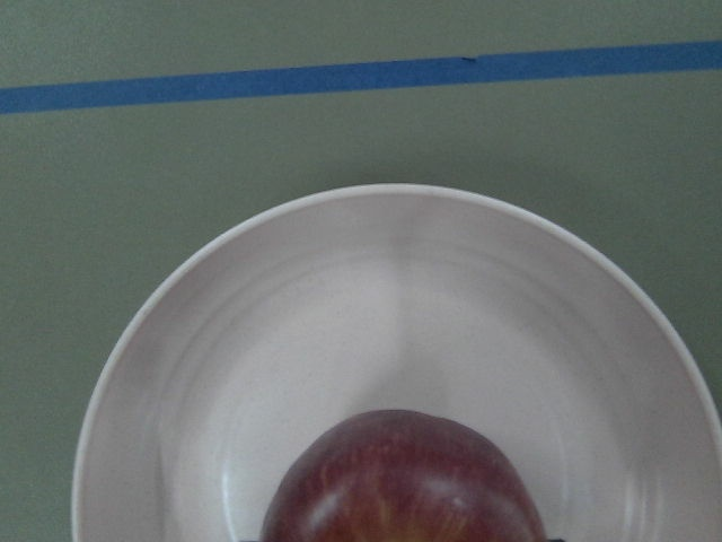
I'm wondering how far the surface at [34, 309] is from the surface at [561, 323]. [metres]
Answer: That's roughly 0.191 m.
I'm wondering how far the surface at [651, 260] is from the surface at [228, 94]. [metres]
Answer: That's roughly 0.162 m.
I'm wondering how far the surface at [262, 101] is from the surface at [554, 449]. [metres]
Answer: That's roughly 0.159 m.
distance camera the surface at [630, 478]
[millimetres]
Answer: 166 mm, roughly.
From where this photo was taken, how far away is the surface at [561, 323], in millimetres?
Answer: Estimated at 171 mm.
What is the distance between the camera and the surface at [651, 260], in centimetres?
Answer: About 18.1 cm from the camera.
